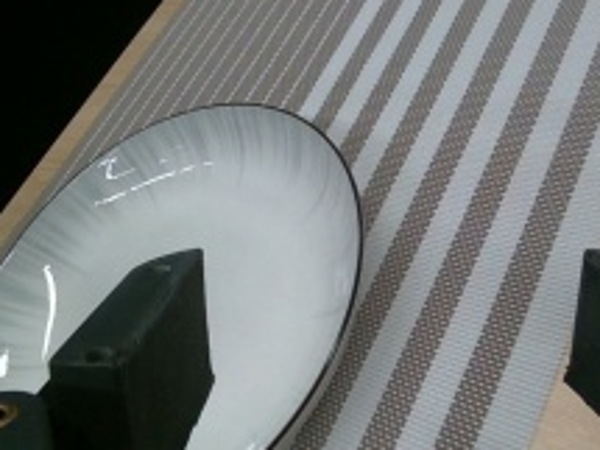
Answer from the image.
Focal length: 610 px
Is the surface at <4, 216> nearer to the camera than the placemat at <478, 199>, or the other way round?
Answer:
the placemat at <478, 199>
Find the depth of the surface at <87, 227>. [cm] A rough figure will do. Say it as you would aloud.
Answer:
twenty-nine centimetres
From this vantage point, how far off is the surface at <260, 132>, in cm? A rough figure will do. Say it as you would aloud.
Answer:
twenty-six centimetres
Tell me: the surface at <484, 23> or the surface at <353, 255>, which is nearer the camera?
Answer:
the surface at <353, 255>
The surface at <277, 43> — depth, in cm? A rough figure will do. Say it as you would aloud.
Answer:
thirty-three centimetres
